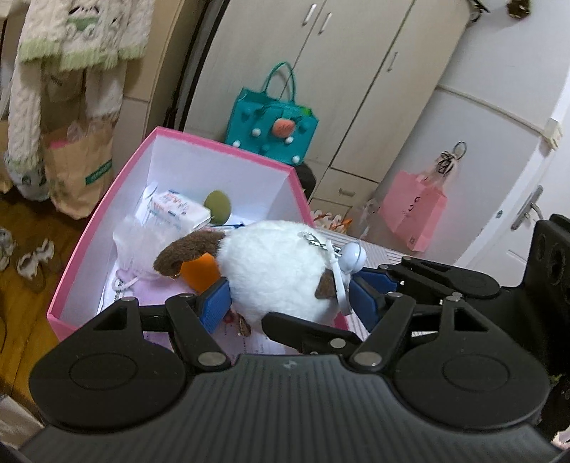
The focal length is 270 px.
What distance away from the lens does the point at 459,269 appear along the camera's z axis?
0.164 meters

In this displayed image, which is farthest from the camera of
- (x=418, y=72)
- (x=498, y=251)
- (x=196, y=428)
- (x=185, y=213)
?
(x=418, y=72)

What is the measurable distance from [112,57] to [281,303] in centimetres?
97.2

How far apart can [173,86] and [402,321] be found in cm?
131.3

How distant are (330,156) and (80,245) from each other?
1.172 metres

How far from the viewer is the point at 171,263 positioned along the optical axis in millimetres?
156

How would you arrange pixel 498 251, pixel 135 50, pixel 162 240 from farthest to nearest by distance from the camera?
1. pixel 498 251
2. pixel 135 50
3. pixel 162 240

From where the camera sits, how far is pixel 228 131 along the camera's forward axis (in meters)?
0.845

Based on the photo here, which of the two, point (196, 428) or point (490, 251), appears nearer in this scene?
point (196, 428)

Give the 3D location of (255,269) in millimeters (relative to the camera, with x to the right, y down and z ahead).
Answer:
(-17, 26, 138)

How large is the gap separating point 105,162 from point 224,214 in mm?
860

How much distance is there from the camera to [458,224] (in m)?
0.884

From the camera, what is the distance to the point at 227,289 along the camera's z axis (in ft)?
0.440

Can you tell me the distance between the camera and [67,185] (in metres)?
0.702

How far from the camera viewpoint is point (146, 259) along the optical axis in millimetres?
215

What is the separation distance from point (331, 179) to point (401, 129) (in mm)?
446

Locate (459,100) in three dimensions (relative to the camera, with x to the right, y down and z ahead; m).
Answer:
(0.804, -0.561, 0.963)

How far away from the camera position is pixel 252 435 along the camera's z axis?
0.036 meters

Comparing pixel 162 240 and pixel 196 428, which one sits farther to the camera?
pixel 162 240

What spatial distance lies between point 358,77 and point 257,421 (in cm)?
118.4

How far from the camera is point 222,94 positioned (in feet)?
3.001

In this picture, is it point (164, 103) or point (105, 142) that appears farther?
point (164, 103)

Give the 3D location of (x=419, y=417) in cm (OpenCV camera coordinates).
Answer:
(2.7, 4.1, 3.8)
